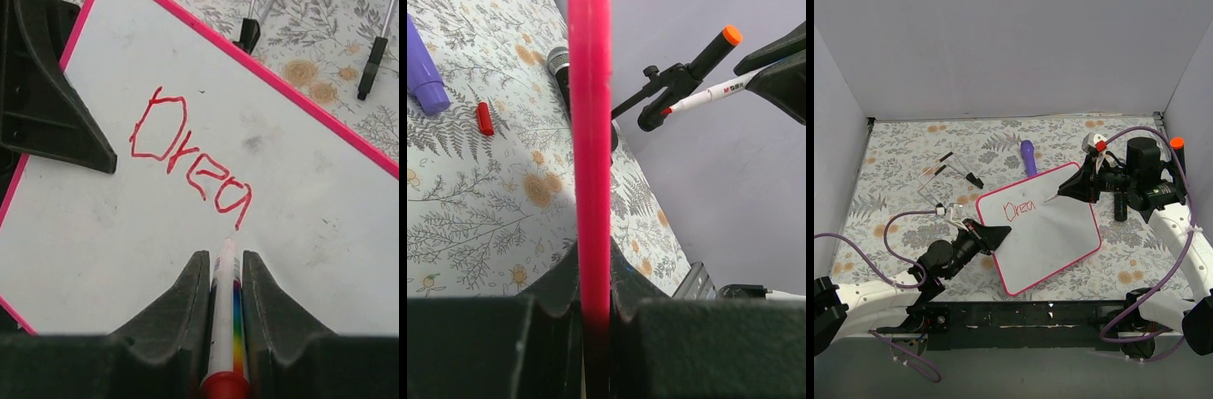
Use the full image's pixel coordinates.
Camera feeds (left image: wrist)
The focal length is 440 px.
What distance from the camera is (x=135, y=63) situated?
0.869 ft

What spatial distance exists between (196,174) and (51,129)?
4.08 inches

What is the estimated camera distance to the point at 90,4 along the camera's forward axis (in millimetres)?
271

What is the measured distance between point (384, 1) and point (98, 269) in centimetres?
46.7

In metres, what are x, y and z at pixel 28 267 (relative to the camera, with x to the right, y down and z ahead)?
(-0.127, 0.051, 0.334)

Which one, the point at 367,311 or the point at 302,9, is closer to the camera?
the point at 367,311

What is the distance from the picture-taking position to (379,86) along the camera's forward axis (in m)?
0.464

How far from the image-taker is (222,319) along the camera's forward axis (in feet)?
0.343

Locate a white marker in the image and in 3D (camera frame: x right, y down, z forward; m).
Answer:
(232, 300), at (0.009, 0.027, 0.118)

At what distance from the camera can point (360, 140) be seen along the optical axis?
0.696 feet

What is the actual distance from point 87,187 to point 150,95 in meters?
0.077

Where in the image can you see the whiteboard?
(355, 265)

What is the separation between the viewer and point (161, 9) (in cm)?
25.1

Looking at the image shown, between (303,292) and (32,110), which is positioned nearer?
(303,292)

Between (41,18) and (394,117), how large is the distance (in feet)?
1.134

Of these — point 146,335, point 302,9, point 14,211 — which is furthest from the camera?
point 302,9

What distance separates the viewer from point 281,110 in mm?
229

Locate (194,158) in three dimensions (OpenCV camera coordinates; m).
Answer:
(-0.002, -0.024, 0.257)

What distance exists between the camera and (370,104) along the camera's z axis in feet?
1.497
